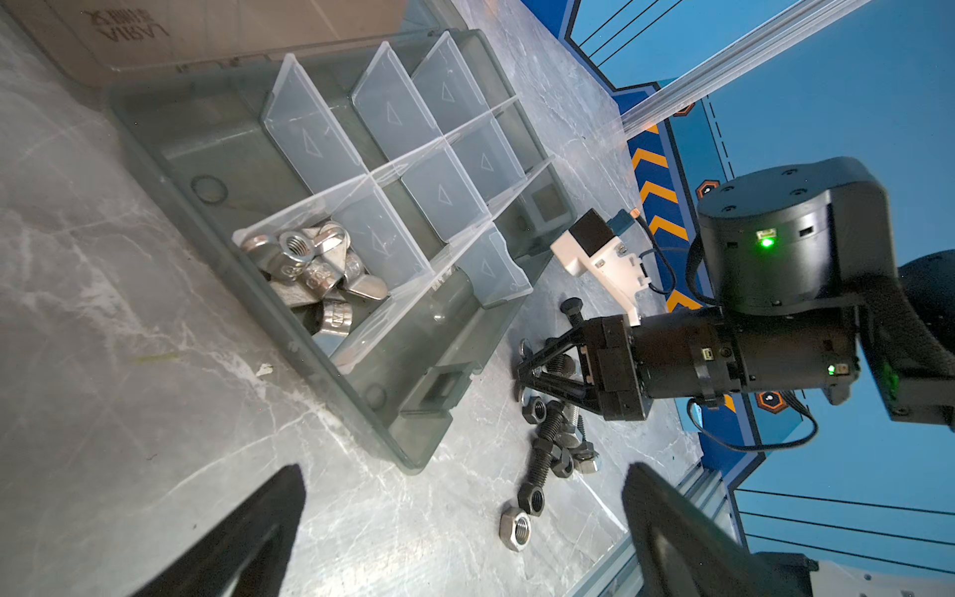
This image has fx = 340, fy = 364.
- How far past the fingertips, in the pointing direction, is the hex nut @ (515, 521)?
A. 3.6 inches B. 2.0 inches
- A
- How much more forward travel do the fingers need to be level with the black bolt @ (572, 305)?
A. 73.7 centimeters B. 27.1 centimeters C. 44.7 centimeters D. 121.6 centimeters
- B
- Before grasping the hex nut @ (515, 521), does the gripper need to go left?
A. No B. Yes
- A
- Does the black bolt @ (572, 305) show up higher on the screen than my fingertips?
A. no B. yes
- B
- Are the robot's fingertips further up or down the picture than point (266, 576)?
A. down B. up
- B
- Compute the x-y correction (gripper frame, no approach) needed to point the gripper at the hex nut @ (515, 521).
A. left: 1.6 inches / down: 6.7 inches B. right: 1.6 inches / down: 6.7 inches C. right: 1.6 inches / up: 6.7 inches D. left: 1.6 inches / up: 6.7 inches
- B
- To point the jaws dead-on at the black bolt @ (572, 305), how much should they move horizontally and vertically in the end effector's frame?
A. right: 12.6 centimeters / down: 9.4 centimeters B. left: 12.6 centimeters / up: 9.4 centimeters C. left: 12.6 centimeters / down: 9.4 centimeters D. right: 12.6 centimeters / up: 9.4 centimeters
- A
